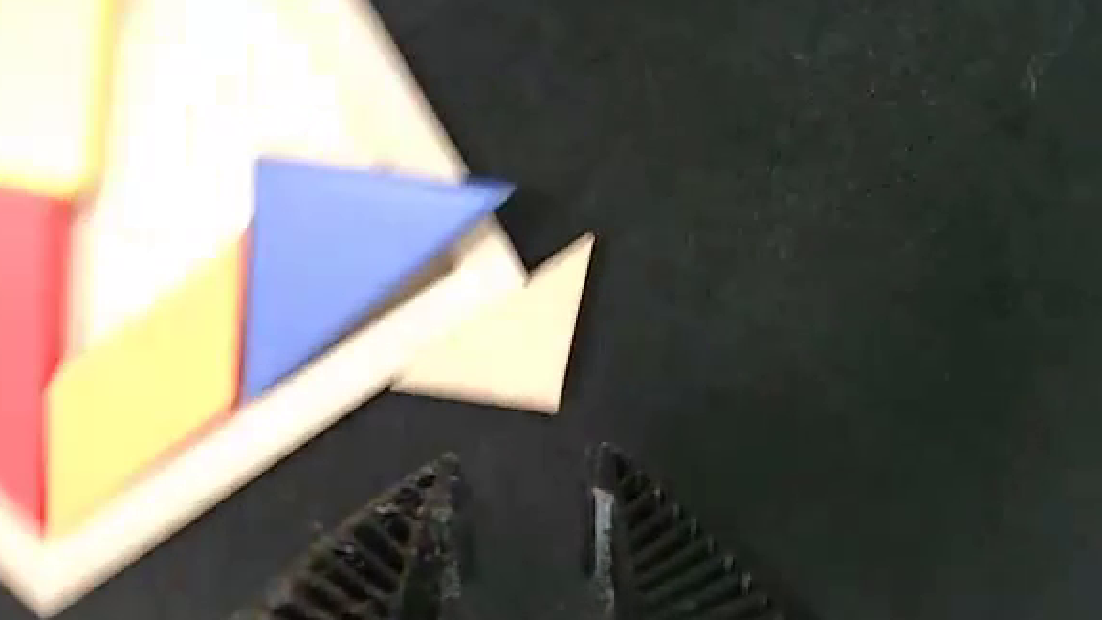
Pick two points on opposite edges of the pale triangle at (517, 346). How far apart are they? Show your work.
True size: about 2.7 cm
Endpoints: (488, 306), (559, 406)
Size in the image = sqrt((559 - 488)^2 + (406 - 306)^2) = 123 px
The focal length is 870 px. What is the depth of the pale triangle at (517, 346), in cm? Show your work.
Depth = focal length * true size / size in the image = 870 * 2.7 / 123 = 19.1 cm
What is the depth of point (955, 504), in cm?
22.0
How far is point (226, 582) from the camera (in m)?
0.19
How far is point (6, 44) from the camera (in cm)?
15.2
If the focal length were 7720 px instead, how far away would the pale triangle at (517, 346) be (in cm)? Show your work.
Depth = focal length * true size / size in the image = 7720 * 2.7 / 123 = 169.5 cm
